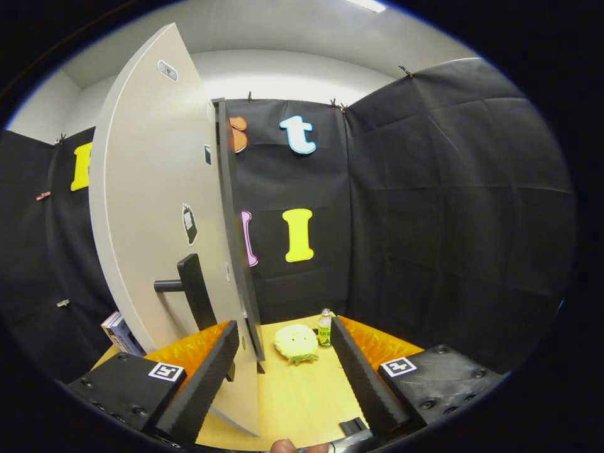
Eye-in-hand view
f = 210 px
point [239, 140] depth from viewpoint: 34 in
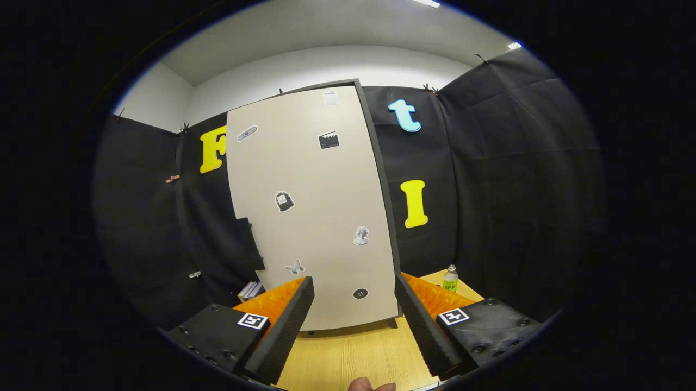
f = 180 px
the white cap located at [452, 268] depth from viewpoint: 23 in
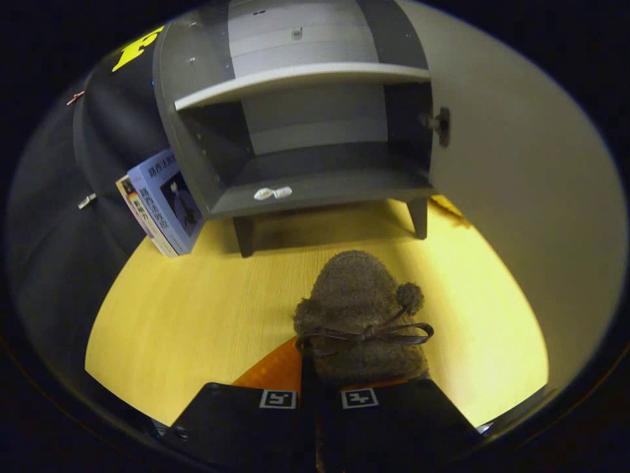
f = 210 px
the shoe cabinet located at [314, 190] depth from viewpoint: 12 in
